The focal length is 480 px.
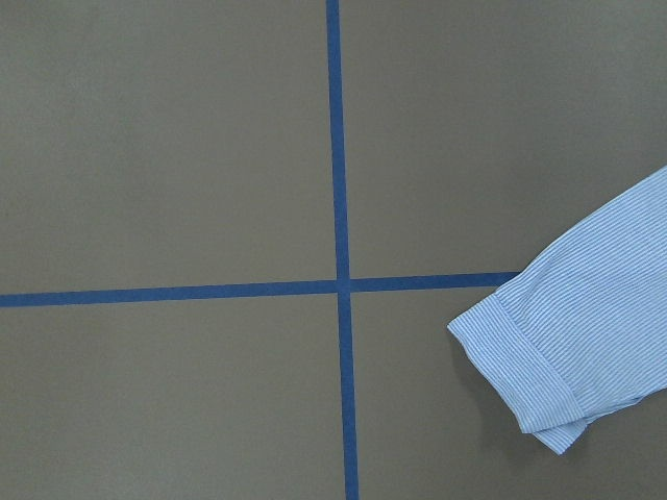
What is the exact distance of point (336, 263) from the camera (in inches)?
14.45

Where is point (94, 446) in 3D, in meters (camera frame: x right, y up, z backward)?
(-0.183, -0.148, -0.370)

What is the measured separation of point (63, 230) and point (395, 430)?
298 millimetres

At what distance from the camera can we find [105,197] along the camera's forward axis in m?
0.379

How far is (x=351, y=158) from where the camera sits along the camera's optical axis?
0.370m

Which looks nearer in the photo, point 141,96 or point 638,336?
point 638,336

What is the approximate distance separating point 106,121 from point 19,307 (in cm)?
16.2

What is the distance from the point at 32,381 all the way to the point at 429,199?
337 mm

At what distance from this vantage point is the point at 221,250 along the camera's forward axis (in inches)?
14.65

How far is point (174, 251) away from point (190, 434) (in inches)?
5.50

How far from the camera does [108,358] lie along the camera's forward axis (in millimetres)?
373

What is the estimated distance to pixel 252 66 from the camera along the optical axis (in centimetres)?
37.8

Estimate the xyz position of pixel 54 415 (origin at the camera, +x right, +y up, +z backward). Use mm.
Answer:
(-215, -125, -373)

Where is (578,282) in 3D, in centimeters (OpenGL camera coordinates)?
(17.9, -2.2, -35.5)

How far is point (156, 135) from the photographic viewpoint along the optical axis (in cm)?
37.9

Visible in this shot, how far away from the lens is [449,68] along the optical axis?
1.212ft

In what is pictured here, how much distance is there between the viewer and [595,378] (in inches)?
13.44

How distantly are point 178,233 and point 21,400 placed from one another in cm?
17.9

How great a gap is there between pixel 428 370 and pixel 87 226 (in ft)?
0.935
